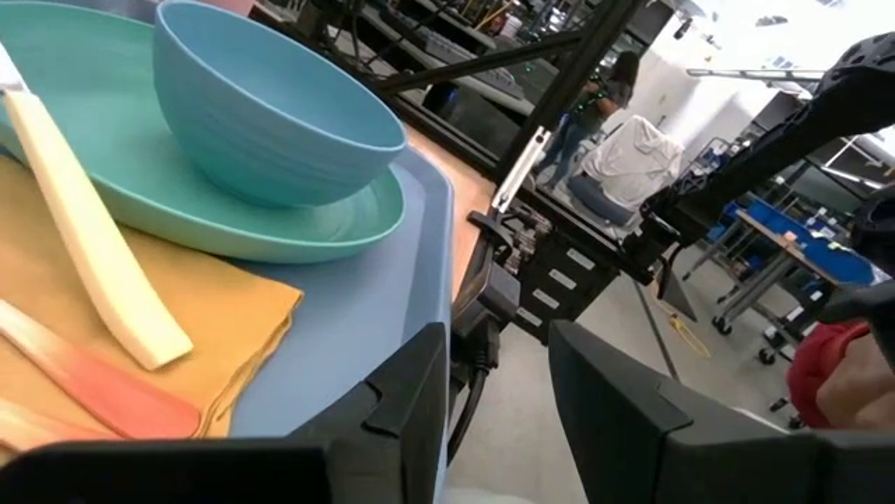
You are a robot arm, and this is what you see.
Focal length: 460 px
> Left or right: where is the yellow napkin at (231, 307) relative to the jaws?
Left
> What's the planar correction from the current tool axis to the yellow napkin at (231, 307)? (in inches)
Left: 4.2 in, then down: 1.3 in
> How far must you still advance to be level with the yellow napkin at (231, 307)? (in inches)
3.3 in
